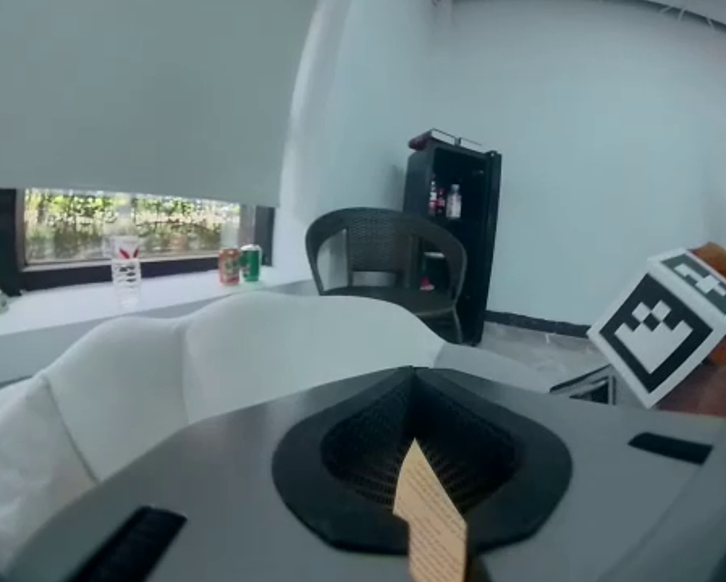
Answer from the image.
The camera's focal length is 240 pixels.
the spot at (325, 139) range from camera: 825 mm
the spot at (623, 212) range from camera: 966 mm
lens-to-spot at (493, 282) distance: 1543 mm
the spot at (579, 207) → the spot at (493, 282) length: 788 mm
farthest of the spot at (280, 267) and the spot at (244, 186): The spot at (280, 267)
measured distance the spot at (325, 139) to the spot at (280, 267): 548 mm
